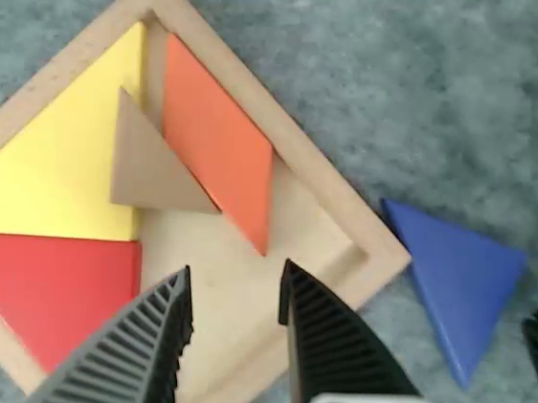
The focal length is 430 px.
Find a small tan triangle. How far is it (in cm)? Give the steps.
Position in the image: (153, 168)
Edge pixels: (110, 197), (171, 150)
Size in pixels = √((171 − 110)² + (197 − 150)²) = 77 px
Actual size ≈ 2.5 cm
Depth = focal length × actual size ÷ size in pixels = 430 × 2.5 ÷ 77 = 14.0 cm
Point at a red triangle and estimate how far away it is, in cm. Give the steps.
Position in the image: (38, 284)
Edge pixels: (30, 351), (37, 237)
Size in pixels = √((37 − 30)² + (351 − 237)²) = 114 px
Actual size ≈ 3.8 cm
Depth = focal length × actual size ÷ size in pixels = 430 × 3.8 ÷ 114 = 14.3 cm
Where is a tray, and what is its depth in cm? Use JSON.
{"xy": [325, 188], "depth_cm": 14.3}
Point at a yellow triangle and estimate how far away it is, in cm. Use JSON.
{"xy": [48, 179], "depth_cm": 14.1}
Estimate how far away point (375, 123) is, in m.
0.15
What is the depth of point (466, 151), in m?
0.15
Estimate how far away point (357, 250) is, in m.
0.14
